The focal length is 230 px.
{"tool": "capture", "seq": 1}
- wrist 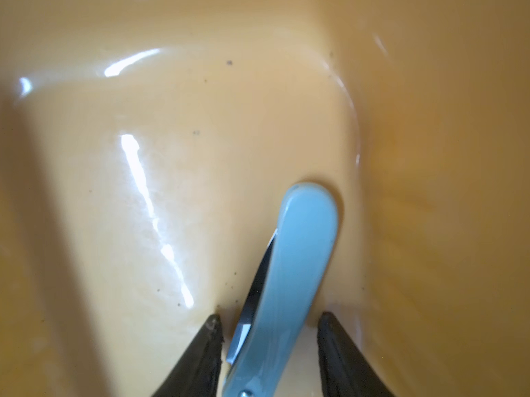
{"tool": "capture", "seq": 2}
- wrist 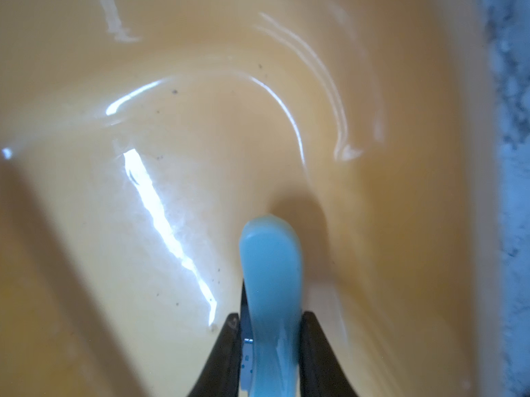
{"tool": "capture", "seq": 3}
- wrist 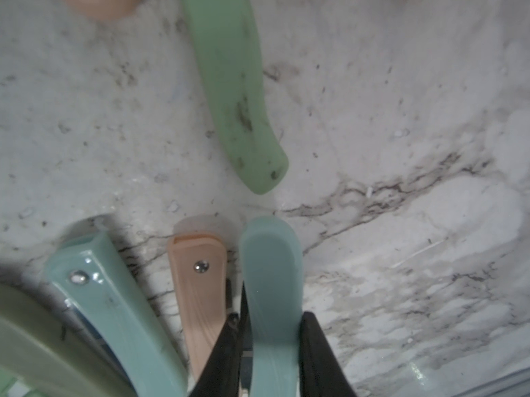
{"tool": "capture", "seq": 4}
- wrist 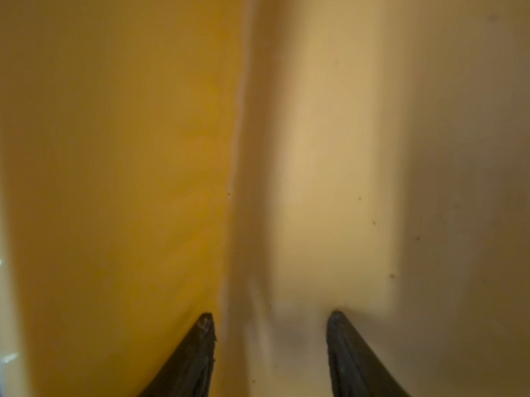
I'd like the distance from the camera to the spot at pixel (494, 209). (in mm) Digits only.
77
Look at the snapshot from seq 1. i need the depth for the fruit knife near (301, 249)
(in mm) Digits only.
87
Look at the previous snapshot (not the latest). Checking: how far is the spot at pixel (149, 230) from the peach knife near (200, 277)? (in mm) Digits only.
26
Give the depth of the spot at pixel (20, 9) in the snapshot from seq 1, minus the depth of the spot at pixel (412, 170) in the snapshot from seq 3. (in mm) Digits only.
-35
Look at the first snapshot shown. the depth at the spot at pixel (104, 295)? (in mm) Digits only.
92
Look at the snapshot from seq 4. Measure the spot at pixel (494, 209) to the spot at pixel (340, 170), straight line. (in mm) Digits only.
51
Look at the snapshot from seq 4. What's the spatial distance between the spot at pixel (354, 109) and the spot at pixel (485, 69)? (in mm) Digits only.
39
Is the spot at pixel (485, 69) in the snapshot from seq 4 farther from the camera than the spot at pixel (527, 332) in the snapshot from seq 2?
No.
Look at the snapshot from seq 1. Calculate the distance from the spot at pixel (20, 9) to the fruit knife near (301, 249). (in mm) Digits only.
112
